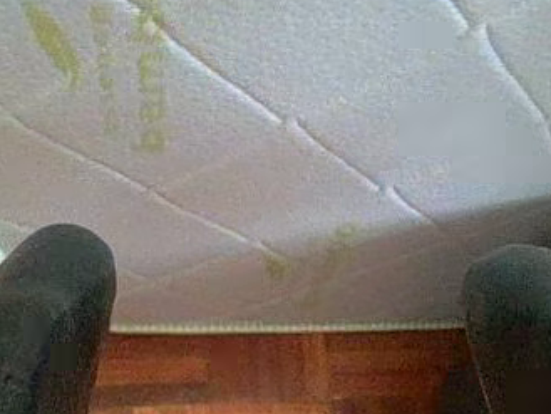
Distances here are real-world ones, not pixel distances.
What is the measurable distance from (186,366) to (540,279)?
0.656m

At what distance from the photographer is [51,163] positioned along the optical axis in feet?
1.340

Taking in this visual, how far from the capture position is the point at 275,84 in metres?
0.358

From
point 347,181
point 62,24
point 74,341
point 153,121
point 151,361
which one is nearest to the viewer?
point 74,341

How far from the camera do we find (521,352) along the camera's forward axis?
8.7cm

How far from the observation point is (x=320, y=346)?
28.98 inches

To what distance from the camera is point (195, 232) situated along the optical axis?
51.5cm

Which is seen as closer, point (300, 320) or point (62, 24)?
point (62, 24)

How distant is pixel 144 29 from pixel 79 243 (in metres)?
0.233

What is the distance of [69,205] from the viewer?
0.459m

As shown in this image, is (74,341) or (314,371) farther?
(314,371)

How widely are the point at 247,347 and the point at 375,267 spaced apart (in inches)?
7.62

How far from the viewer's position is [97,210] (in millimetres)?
470

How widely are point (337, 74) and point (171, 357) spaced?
44.9 centimetres

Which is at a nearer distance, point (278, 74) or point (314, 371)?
point (278, 74)

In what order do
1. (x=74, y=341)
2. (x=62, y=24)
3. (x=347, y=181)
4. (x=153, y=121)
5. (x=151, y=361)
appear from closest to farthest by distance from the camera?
(x=74, y=341) < (x=62, y=24) < (x=153, y=121) < (x=347, y=181) < (x=151, y=361)

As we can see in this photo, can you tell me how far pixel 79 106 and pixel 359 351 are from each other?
47.2 cm

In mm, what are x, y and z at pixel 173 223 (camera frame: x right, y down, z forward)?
(-75, 12, 497)

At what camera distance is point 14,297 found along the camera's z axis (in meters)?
0.075

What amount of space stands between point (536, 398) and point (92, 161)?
14.28 inches

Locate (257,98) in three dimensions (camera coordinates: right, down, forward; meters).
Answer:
(-0.010, -0.058, 0.368)

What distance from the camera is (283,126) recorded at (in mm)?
396

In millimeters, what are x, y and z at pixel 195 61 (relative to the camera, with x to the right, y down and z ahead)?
(-40, -71, 336)
